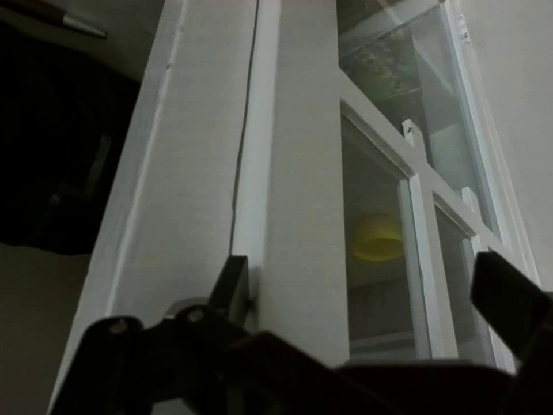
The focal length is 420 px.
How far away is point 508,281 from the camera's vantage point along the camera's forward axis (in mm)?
135

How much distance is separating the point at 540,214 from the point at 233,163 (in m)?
0.57

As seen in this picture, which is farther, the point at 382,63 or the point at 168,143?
the point at 382,63

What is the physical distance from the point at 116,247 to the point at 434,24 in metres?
0.82

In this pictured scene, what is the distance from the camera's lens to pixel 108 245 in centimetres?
15.2

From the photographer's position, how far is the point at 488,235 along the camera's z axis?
1.453ft

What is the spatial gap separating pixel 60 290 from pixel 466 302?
0.46 m

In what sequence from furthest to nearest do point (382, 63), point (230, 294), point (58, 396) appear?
point (382, 63) → point (230, 294) → point (58, 396)

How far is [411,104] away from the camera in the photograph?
520 millimetres

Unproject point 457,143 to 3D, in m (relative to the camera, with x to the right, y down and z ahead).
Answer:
(0.275, -0.098, 0.641)

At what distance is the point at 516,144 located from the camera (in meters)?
0.66

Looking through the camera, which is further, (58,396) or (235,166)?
(235,166)

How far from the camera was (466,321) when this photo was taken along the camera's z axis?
38.0cm

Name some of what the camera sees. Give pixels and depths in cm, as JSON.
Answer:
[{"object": "white wooden post", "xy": [188, 172], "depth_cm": 17.1}]

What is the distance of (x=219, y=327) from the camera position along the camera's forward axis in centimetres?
10.7

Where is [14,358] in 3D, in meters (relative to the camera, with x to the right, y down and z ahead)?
(-0.289, 0.167, 0.470)

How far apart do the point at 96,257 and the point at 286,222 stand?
0.244ft

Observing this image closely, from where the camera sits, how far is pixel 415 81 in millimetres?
510
